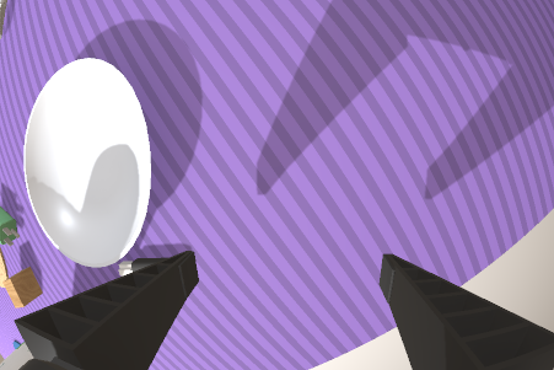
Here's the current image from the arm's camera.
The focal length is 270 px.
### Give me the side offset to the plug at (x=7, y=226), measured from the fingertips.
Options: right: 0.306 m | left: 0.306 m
left: 0.306 m

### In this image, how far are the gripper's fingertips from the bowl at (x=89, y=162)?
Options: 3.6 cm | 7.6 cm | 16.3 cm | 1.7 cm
16.3 cm

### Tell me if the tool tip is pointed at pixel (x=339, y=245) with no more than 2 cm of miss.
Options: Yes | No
No

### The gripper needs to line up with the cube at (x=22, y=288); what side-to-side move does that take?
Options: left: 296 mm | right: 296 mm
left: 296 mm

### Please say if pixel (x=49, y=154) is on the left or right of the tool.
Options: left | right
left

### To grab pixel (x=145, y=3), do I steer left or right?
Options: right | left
left

